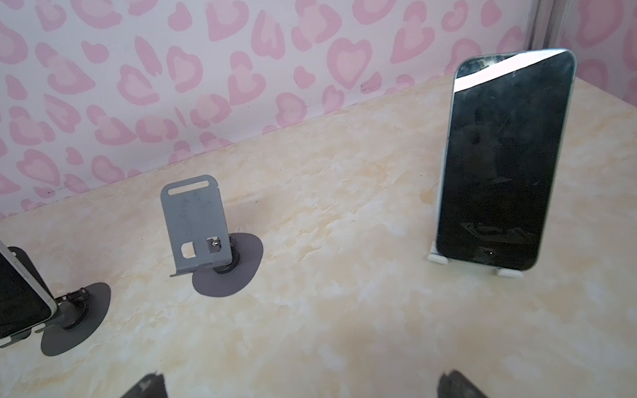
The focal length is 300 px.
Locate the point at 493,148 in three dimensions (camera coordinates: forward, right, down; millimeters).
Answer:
(233, 129, -34)

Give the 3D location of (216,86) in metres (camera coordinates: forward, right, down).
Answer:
(0.507, -0.175, -0.177)

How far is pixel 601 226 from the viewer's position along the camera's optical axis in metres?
0.262

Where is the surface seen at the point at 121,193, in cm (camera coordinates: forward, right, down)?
(50.5, -35.0, -0.9)

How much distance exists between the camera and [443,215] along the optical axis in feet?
0.834

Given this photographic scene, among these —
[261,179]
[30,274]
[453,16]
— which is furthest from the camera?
[453,16]

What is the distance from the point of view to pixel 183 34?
458 mm

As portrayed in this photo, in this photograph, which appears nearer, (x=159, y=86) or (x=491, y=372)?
(x=491, y=372)

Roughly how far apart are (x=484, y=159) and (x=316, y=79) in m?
0.353

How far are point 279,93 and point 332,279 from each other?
1.161 feet

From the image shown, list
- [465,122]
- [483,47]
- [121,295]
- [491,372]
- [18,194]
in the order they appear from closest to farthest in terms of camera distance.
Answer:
[491,372]
[465,122]
[121,295]
[483,47]
[18,194]

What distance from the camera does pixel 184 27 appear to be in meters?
0.453

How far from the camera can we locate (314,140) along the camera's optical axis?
1.546 ft

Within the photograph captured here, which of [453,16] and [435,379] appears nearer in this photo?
[435,379]

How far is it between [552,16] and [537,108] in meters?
0.387

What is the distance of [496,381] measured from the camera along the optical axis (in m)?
0.199

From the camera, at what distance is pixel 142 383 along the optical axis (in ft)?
0.269

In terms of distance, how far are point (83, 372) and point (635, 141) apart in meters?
0.587

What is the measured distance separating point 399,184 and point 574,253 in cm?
16.3

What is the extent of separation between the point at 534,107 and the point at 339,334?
21.2cm

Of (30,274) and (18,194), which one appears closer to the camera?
(30,274)

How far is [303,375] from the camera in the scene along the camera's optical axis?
0.743 feet

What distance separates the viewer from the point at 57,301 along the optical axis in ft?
1.005
